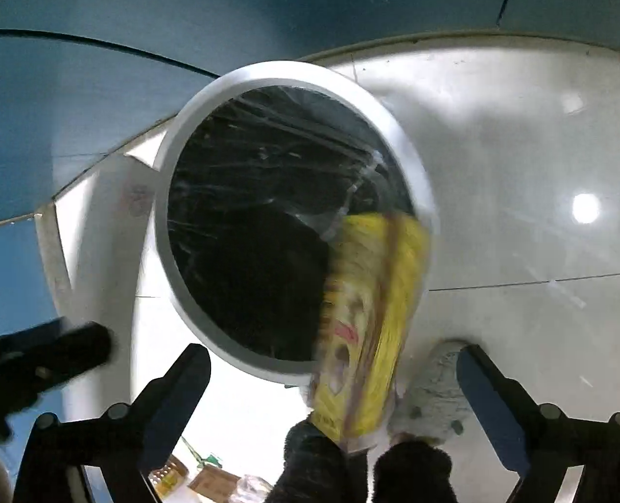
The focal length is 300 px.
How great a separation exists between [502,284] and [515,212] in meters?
0.110

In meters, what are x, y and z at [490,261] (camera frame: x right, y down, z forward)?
(0.265, 0.013, 0.390)

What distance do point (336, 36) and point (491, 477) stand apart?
0.893 m

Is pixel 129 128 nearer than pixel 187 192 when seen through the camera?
No

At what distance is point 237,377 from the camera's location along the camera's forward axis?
61.0 centimetres

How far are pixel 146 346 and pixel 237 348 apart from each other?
2.027ft

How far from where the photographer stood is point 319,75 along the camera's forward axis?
0.156 m

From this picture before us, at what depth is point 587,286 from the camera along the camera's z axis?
0.332m

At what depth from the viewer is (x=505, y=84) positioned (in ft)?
1.044

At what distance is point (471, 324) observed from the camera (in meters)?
0.420

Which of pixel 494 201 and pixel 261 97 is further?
pixel 494 201

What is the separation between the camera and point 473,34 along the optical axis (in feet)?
1.022

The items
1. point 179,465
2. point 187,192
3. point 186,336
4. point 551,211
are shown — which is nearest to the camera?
point 187,192

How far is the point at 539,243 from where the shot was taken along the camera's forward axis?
355 mm

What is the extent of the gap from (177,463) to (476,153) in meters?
1.340

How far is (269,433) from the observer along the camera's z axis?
632 millimetres

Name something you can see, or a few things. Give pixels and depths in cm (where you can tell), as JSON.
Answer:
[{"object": "small cardboard box", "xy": [215, 485], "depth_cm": 76.7}, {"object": "floor", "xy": [531, 173], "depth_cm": 33.8}, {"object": "yellow packet", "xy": [369, 326]}]

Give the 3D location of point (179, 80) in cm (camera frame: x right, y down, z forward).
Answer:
(-17.1, -21.9, 31.9)
